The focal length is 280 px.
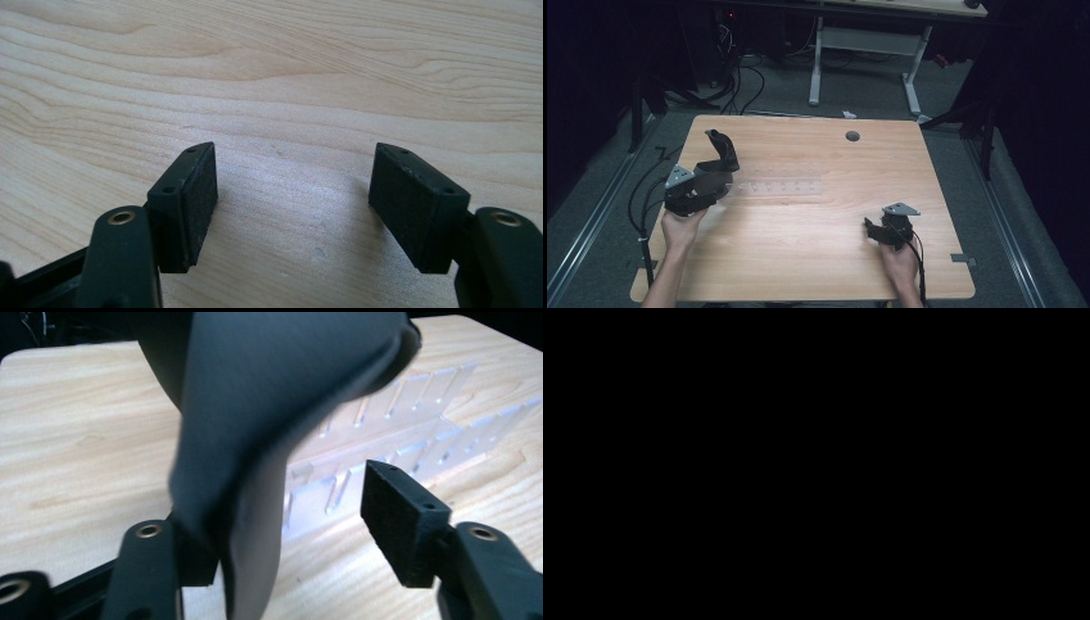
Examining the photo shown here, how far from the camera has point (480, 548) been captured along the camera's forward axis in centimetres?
6.0

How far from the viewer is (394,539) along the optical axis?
3.25 inches

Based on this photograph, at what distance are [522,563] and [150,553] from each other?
76 mm

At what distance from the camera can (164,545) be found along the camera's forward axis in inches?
2.44

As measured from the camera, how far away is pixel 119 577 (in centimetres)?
5.3

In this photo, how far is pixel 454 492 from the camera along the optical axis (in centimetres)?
29.6

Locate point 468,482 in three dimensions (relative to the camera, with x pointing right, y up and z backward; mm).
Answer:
(218, -19, -306)

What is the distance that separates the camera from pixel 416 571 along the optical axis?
0.076 meters

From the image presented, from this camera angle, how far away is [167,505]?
0.892ft

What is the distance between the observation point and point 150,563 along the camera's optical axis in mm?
57

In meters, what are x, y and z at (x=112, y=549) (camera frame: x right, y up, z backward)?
(-0.119, -0.063, -0.206)

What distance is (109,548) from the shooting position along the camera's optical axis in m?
0.206

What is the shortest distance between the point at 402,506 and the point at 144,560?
0.222 ft

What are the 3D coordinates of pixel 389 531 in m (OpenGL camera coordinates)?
(0.036, -0.020, -0.086)
